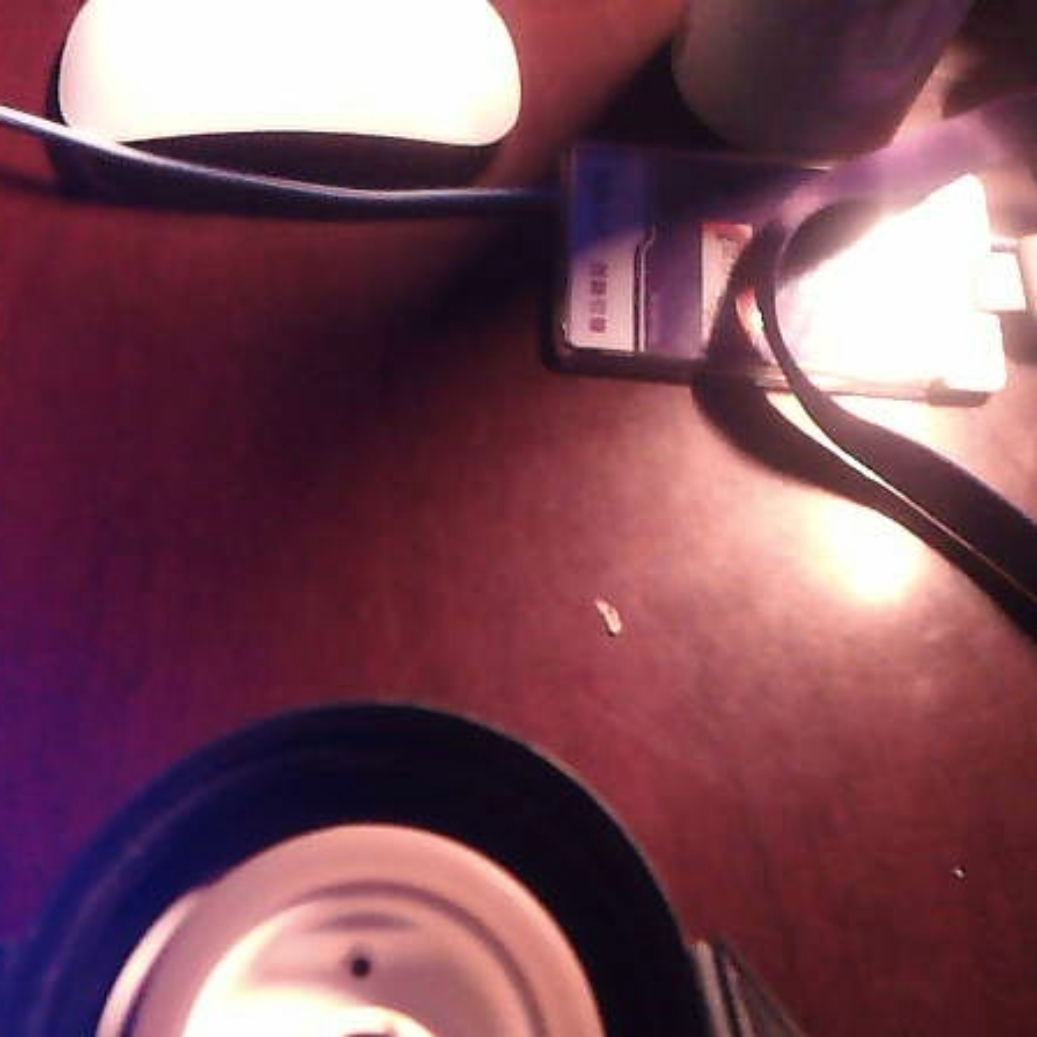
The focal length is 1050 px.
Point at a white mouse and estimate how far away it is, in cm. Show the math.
Position in the image: (420, 70)
Endpoints: (59, 74), (517, 74)
Apparent size = 517 − 59 = 458 px
Real size ≈ 11.4 cm
Distance = focal length × real size ÷ apparent size = 1050 × 11.4 ÷ 458 = 26.1 cm
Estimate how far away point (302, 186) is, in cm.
25.5
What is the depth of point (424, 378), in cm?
24.3
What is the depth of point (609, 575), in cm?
22.6
